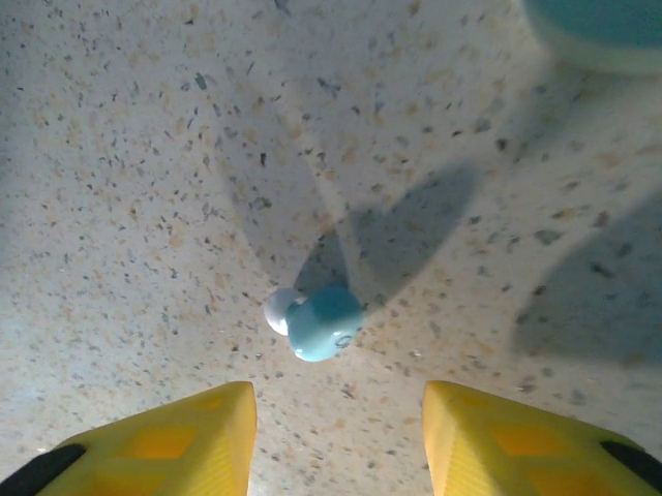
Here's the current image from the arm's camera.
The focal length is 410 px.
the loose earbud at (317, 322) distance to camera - 10 cm
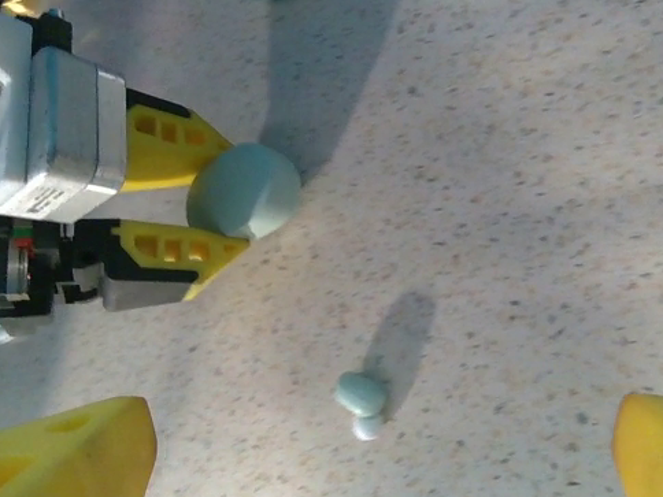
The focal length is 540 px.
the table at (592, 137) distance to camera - 18 cm
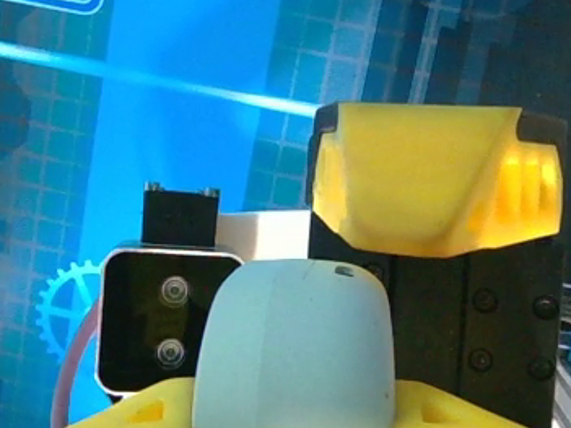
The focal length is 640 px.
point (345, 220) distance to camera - 11 cm
